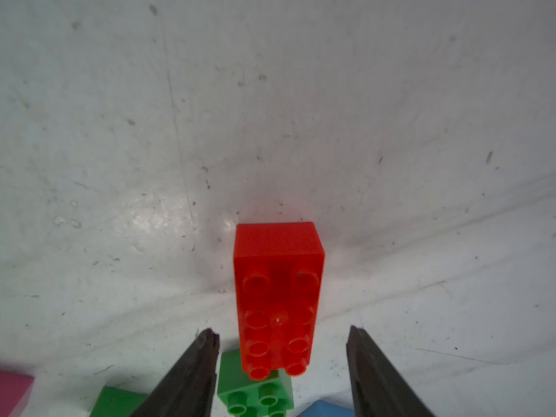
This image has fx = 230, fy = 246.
1. If you stretched a string from pixel (483, 333) straight to pixel (167, 334), how long would it be? Use cm.
19.0 centimeters
2. Which of pixel (118, 66) or pixel (167, 334) is the shorter distance from the camera?
pixel (118, 66)
3. Would you say pixel (52, 222) sits under 14 centimeters away from the camera? Yes or no?
yes
4. Estimate how far from the lens pixel (483, 333) is. Use cm.
14.5 centimeters
5. How distant is pixel (382, 243) from pixel (531, 227)? Use cm.
7.5 centimeters
6. Pixel (400, 397) — depth? Use cm.
6.0 centimeters
7. Where along the depth axis is pixel (531, 227), counting from the camera? Use cm.
10.8 centimeters
